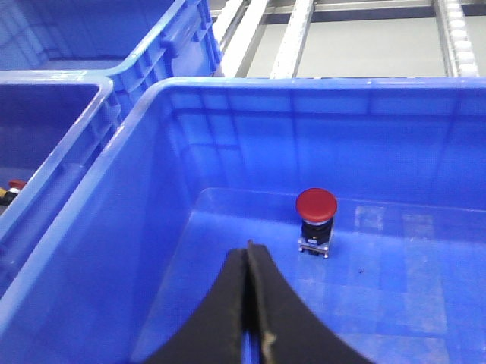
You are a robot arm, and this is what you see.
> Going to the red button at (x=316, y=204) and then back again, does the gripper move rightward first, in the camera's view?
Yes
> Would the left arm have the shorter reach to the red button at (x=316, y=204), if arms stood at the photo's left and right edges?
No
